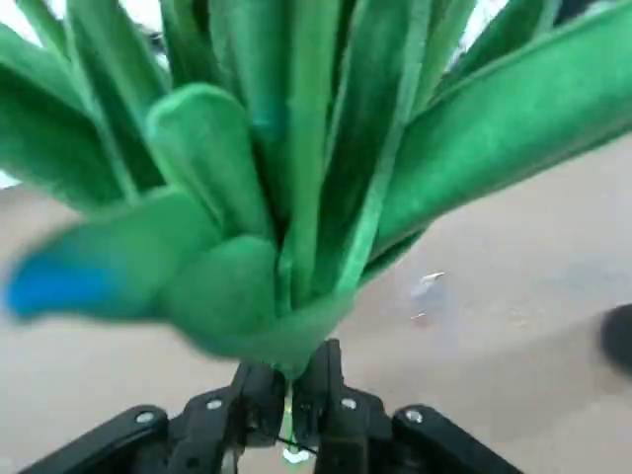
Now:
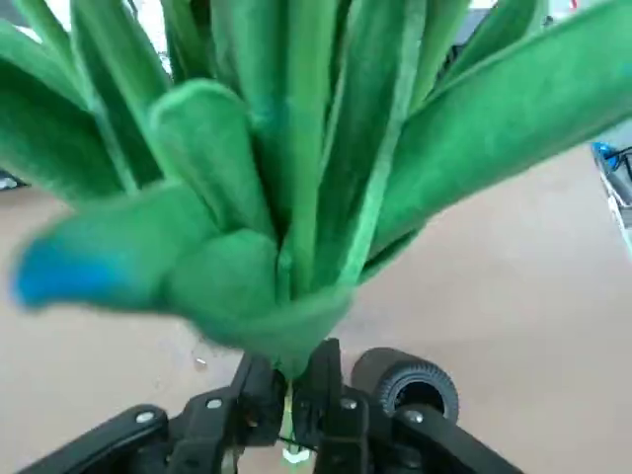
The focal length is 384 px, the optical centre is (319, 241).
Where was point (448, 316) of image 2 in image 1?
out of view
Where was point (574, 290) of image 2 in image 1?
out of view
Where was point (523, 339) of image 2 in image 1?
out of view
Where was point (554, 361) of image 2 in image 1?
out of view
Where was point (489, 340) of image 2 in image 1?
out of view
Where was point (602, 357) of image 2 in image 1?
out of view
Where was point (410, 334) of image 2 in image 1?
out of view
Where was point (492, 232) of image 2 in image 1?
out of view
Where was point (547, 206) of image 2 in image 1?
out of view
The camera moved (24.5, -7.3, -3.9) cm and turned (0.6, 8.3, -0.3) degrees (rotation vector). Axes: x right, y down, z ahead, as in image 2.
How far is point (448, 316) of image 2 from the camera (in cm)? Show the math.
Match in image 1: out of view, so can't triangulate
Depth by eye ~ 61.5 cm
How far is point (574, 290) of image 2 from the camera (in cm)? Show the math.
Match in image 1: out of view, so can't triangulate
Depth by eye ~ 63.5 cm
